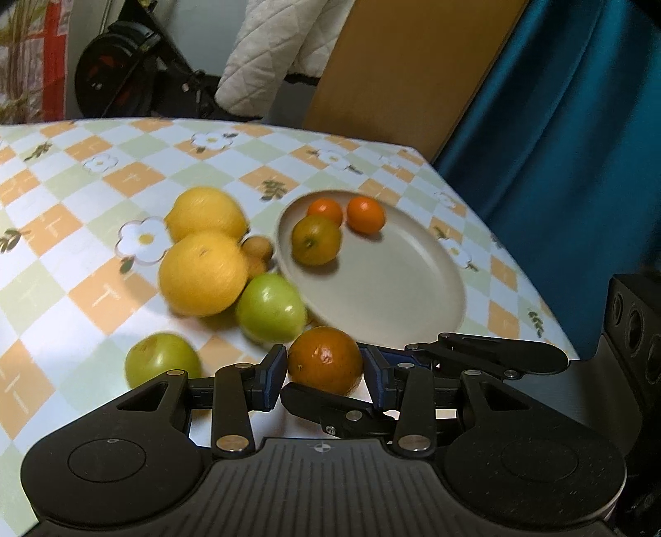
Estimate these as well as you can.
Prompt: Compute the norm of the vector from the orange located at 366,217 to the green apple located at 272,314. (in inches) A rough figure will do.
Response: 6 inches

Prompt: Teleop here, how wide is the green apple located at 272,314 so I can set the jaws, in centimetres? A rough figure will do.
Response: 4 centimetres

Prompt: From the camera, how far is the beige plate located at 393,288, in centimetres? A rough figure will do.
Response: 29 centimetres

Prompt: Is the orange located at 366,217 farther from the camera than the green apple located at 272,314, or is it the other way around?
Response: the orange

